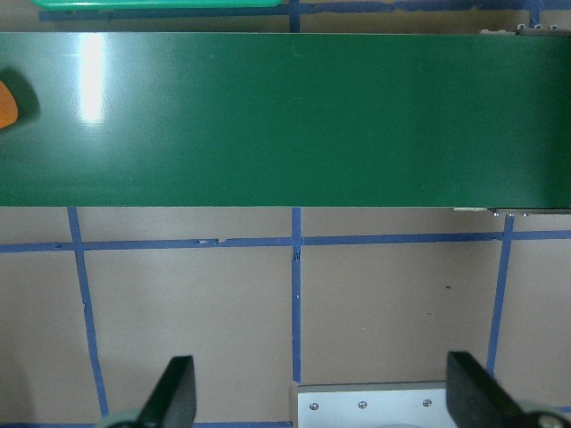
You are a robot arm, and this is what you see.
Ranking the spot at pixel (381, 44) and the spot at pixel (542, 223) by depth, the farther comes out as the spot at pixel (542, 223).
From the viewpoint of this photo, the spot at pixel (21, 113) is 36 cm away.
The spot at pixel (375, 94) appears at a camera distance of 36 cm.
The image puts the spot at pixel (87, 151) at a depth of 36 cm.
The camera is separated from the spot at pixel (430, 299) by 48 cm.
From the lens, the spot at pixel (127, 397) is about 52 cm away.
